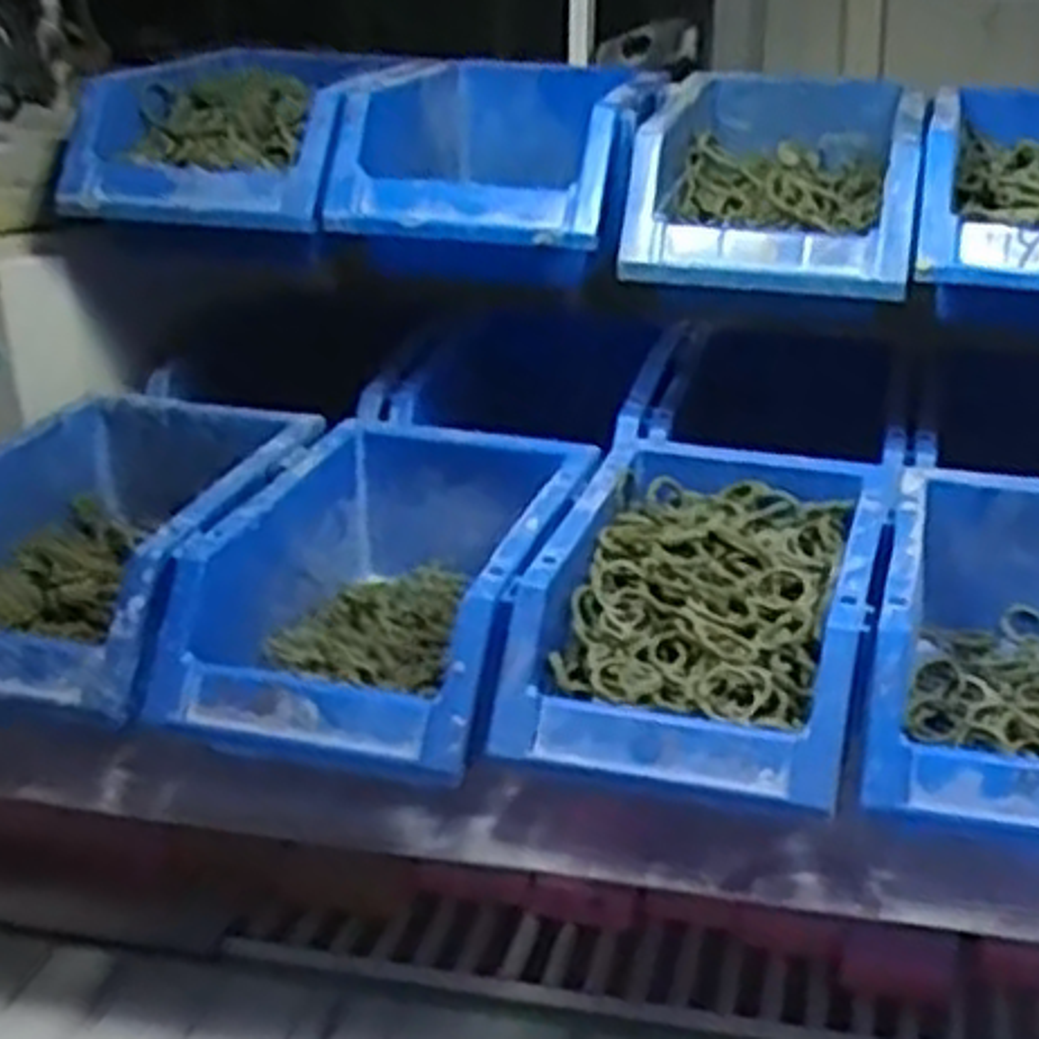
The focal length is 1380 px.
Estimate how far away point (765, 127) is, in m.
0.607
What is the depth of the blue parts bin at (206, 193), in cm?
68.2
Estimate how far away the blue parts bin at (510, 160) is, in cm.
66.4
